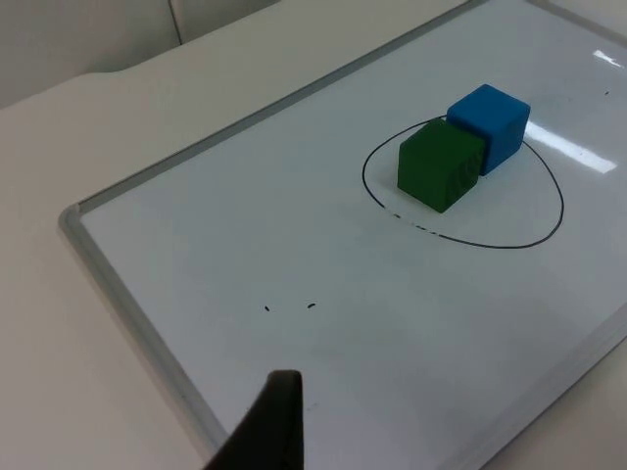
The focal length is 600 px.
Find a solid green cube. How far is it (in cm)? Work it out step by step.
Position in the image: (441, 157)
Edges: (400, 145), (475, 183)
Size in pixels = √((475 − 400)² + (183 − 145)²) = 84 px
Actual size ≈ 7.3 cm
Distance = focal length × actual size ÷ size in pixels = 600 × 7.3 ÷ 84 = 52.1 cm
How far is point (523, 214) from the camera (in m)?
0.50
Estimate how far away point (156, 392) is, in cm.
42.4
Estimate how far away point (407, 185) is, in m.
0.51
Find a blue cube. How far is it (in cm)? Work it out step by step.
Position in the image: (488, 113)
Edges: (473, 92), (514, 153)
Size in pixels = √((514 − 473)² + (153 − 92)²) = 73 px
Actual size ≈ 6.5 cm
Distance = focal length × actual size ÷ size in pixels = 600 × 6.5 ÷ 73 = 53.4 cm
